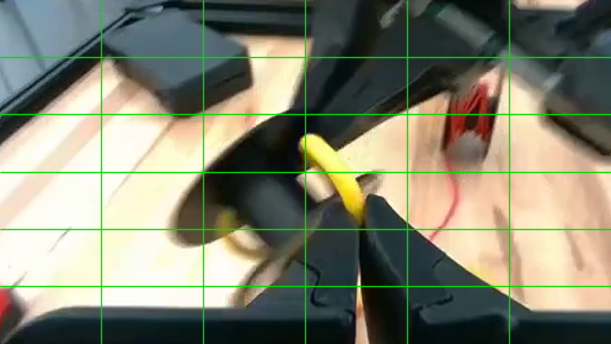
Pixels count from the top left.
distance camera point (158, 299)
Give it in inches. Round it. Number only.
11

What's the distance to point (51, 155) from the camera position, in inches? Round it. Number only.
15

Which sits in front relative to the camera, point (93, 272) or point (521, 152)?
point (93, 272)

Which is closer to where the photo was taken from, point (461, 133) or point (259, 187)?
point (259, 187)

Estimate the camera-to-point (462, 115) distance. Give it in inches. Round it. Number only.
13

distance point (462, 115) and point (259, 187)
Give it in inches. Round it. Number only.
9

